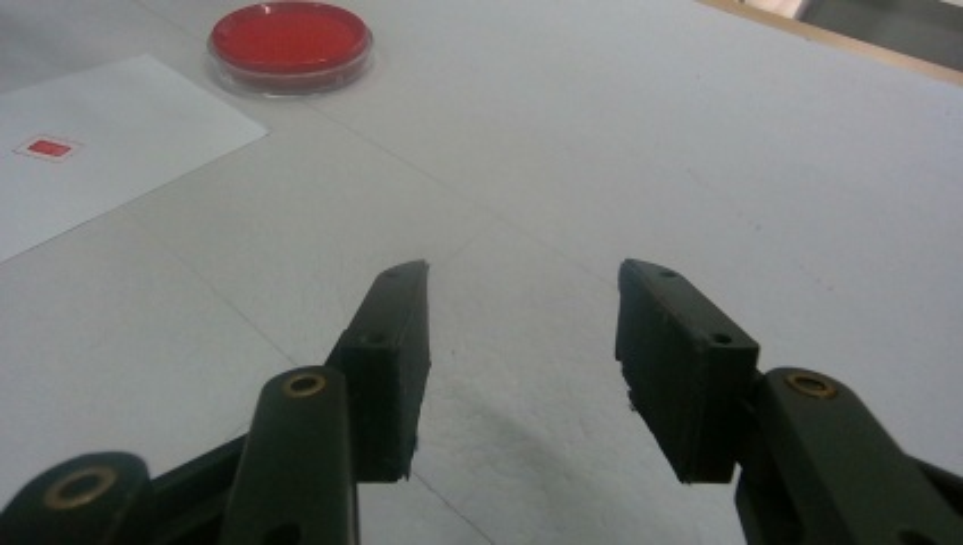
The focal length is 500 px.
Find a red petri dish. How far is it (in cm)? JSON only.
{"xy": [289, 48], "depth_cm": 23.8}
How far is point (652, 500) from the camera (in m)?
0.127
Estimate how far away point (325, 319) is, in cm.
15.5
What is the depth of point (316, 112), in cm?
22.9
